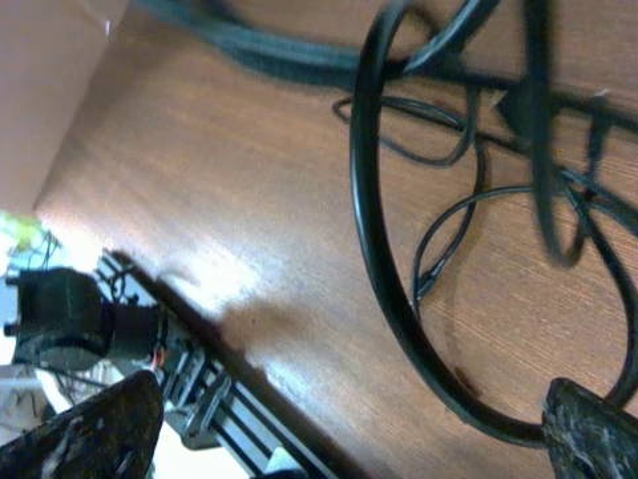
1. Give me the range from the camera to the surface at (302,135). Report lengths in centimetres. A rough figure will do. Just the number.
49
2. Give me the range from the camera to the surface at (29,383). Report lengths in centimetres. A rough figure will do. Just the number.
248
3. Give me the range from the camera to the surface at (290,173). Report lengths in centimetres. A rough figure will do. Just the number.
48
